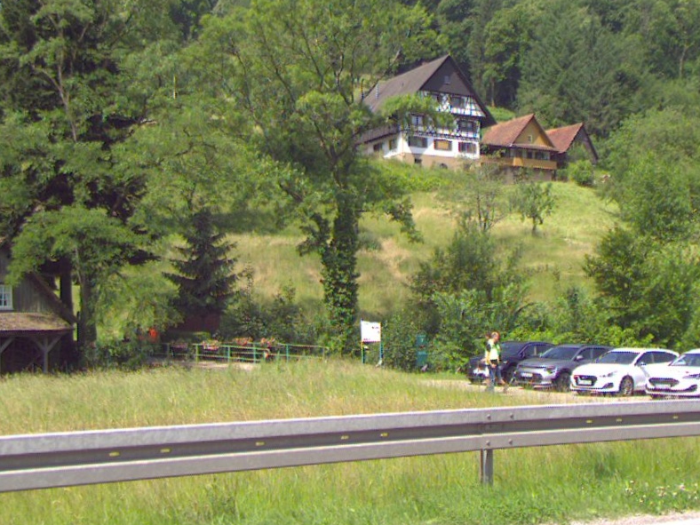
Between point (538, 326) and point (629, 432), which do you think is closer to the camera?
point (629, 432)

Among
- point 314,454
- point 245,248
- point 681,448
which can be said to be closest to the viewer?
point 314,454

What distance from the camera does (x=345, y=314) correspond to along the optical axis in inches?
1956

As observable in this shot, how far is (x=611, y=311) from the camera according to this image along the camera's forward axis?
4408 cm

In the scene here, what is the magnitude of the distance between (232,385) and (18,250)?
18.0 meters

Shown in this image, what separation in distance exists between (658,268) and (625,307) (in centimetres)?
280

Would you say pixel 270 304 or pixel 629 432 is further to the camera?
pixel 270 304

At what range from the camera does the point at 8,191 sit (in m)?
37.7

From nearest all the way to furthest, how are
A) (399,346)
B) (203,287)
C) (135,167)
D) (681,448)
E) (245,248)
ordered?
(681,448) → (135,167) → (399,346) → (203,287) → (245,248)

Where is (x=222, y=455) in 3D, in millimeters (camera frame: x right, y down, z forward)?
(-824, 1185, 5506)

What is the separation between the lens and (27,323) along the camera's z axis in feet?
122

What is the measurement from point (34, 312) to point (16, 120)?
27.5 ft

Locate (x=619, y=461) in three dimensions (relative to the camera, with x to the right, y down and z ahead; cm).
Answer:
(332, 238, 1114)

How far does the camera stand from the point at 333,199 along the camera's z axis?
48069 millimetres

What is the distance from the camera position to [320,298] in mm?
60943

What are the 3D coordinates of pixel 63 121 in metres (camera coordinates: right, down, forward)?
(-14.24, -6.71, 42.53)

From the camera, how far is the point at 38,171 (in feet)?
132

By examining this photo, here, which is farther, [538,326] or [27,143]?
[538,326]

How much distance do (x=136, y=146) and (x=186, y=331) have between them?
10137mm

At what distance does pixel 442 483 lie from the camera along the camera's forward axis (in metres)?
9.96

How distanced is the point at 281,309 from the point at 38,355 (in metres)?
13.6

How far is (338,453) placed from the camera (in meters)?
5.97

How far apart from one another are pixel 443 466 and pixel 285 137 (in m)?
45.0
